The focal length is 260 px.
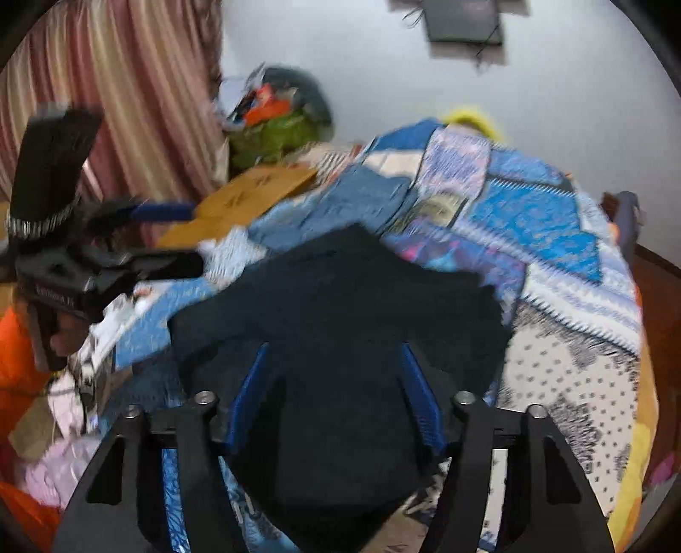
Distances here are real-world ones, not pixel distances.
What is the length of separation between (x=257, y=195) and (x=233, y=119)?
1127 millimetres

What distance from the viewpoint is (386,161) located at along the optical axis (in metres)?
0.628

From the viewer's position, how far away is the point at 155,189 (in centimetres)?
126.3

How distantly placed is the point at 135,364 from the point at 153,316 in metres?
0.148

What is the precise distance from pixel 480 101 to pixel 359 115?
76.2cm

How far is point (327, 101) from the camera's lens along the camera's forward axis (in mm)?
1437

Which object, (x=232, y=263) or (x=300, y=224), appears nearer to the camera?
(x=232, y=263)

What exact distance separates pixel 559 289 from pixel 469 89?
1.313 m

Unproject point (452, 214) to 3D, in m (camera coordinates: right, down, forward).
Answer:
(0.184, -0.106, 0.369)

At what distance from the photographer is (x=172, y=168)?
4.331 ft

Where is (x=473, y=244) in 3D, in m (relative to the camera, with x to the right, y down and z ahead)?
(0.185, -0.051, 0.312)

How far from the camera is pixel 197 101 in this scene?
1.279 metres

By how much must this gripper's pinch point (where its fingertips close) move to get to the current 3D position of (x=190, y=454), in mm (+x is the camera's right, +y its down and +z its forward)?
(-36, 5, -82)

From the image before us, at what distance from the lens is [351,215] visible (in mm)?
498

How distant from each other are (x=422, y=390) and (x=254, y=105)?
5.909 ft

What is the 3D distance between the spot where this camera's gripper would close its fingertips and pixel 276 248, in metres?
0.354

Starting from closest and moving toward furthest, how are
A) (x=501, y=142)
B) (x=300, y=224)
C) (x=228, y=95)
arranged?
1. (x=300, y=224)
2. (x=501, y=142)
3. (x=228, y=95)

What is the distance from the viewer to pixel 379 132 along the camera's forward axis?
4.763 ft

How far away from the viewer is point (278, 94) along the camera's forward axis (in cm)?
132.8

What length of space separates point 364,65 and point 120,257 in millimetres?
1673

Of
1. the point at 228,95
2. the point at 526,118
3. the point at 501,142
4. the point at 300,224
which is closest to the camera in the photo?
the point at 300,224

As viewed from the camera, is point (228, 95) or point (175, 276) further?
point (228, 95)

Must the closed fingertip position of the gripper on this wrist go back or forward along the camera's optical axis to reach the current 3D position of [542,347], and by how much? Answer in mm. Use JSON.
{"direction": "forward", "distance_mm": 89}

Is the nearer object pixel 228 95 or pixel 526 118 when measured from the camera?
pixel 526 118

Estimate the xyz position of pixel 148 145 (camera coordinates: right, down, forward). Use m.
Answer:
(-1.122, -0.834, 1.137)

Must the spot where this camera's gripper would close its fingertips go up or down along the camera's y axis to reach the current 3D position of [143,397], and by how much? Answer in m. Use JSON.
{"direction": "down", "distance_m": 0.071}

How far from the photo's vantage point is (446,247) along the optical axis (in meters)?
0.304
